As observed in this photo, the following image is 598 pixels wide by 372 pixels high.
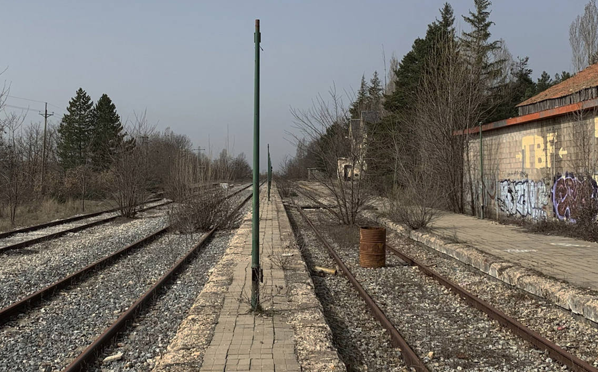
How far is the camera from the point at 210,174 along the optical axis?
19.7m

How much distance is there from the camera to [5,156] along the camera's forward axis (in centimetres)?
2741

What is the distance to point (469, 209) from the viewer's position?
2317 cm

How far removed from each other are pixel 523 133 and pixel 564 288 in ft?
36.6

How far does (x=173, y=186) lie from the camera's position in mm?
19613

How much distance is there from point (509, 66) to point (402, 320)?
197 feet

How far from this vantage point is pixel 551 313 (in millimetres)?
7626

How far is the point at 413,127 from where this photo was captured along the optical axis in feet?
83.0

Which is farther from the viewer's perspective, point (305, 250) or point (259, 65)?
point (305, 250)

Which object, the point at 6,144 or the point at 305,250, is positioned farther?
the point at 6,144

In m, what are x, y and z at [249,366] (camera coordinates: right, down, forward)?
(-0.46, 1.67, 5.02)

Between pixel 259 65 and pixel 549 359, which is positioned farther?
pixel 259 65

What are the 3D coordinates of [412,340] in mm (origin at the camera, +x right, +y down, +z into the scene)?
(1390, 1886, 6597)

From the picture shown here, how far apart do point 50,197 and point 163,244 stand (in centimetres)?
2070

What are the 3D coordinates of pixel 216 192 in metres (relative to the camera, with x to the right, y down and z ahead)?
(-2.97, 0.22, 19.65)

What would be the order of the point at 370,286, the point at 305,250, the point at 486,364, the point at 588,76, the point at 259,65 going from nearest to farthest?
the point at 486,364 < the point at 259,65 < the point at 370,286 < the point at 305,250 < the point at 588,76

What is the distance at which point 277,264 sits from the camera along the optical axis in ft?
35.9

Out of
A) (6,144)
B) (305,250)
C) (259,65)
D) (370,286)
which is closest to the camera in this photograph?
(259,65)

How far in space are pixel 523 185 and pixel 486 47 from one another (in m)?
29.9

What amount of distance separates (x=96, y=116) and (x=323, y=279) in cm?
4914

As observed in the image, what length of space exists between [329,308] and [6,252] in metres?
9.63

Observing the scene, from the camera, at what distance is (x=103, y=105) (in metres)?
54.4

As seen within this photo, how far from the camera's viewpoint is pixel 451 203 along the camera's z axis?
950 inches
